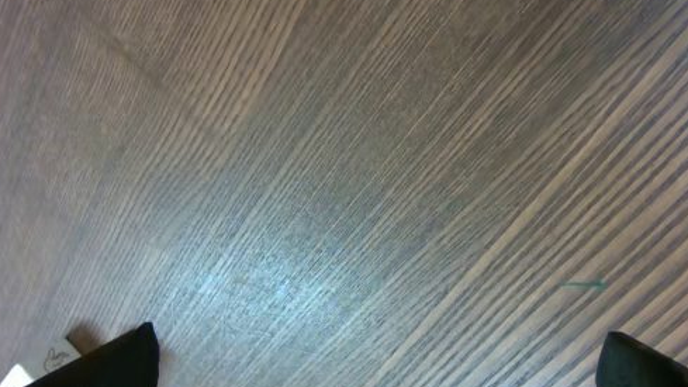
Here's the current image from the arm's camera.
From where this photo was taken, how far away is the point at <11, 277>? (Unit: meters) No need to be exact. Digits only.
0.29
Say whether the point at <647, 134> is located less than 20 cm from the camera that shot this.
yep
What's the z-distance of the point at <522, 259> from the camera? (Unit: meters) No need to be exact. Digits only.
0.18
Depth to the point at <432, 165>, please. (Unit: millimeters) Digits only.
186
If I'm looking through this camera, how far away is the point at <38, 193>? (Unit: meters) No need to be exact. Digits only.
0.27
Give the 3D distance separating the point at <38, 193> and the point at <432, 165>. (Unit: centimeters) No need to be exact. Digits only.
22
